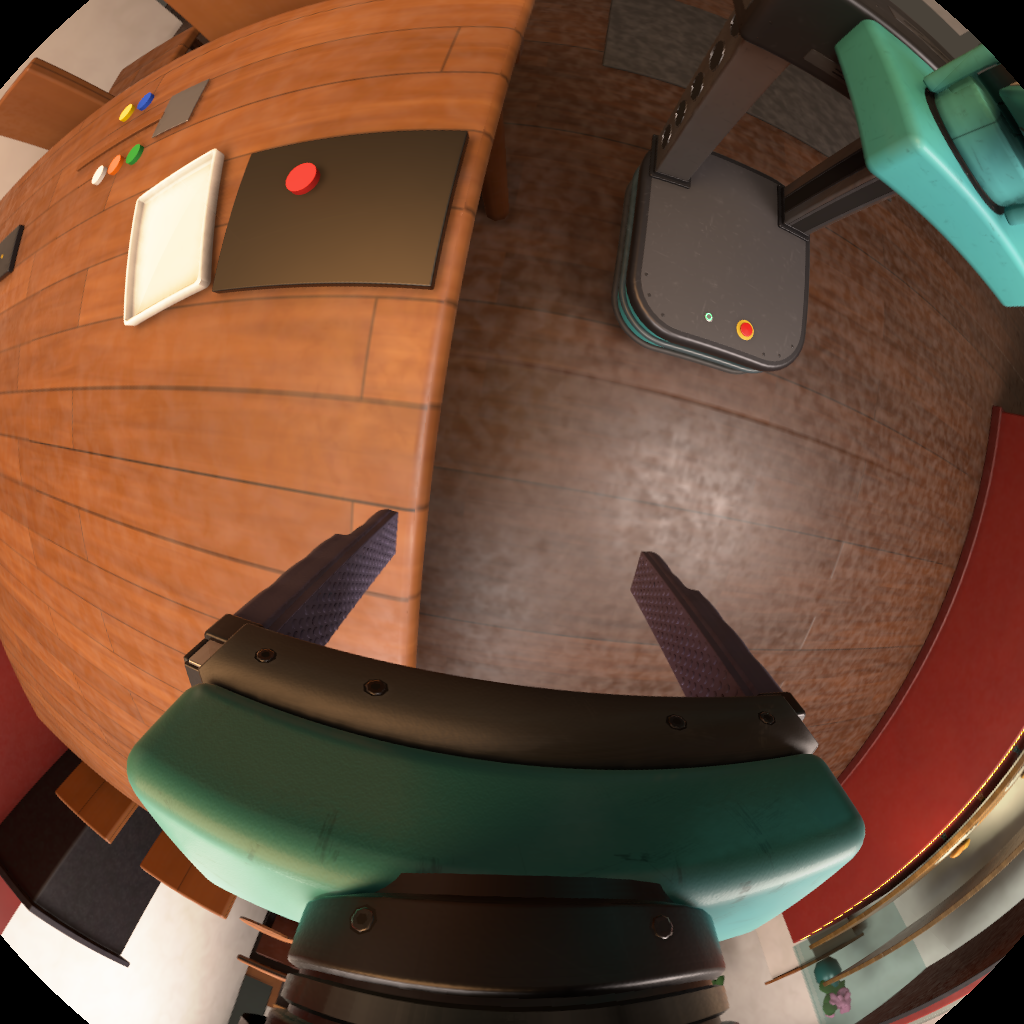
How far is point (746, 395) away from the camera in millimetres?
1033

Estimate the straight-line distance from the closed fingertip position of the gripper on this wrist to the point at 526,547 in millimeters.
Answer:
973

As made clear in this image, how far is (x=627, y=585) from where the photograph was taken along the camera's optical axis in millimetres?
1205

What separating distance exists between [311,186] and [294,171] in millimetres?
32

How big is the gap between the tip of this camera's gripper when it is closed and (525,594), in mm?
1038

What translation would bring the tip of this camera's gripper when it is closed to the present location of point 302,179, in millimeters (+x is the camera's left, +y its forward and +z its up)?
(213, 55, 354)

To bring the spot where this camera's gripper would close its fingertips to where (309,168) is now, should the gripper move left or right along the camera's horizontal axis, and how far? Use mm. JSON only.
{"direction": "left", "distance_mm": 206}

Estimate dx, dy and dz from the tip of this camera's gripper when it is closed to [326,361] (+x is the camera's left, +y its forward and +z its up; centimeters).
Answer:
(18.3, 13.3, 16.7)

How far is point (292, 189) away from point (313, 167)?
0.031 meters

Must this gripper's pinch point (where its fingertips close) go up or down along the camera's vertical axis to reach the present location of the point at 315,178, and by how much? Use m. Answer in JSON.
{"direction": "up", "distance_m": 0.353}

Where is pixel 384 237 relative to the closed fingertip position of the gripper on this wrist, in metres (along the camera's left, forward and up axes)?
(0.120, 0.087, 0.273)

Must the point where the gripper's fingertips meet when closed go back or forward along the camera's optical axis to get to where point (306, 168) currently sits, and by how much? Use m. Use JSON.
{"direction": "forward", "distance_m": 0.052}

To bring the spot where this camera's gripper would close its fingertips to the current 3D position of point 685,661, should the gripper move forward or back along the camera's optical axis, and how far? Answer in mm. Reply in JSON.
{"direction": "back", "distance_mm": 75}

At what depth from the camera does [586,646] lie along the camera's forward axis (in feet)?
4.164

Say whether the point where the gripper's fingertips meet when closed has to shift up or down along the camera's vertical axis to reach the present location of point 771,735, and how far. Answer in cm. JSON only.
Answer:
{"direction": "down", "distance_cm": 2.6}

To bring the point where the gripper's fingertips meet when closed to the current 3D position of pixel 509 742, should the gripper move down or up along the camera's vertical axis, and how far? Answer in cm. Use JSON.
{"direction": "down", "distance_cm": 1.7}

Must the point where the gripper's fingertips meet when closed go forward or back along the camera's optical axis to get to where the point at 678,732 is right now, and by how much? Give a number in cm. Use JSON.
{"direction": "back", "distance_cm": 14.3}

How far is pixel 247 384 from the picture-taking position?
34.5cm

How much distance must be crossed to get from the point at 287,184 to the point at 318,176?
3.4 cm

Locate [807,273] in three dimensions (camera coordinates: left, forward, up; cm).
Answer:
(-74.1, 68.2, 59.8)
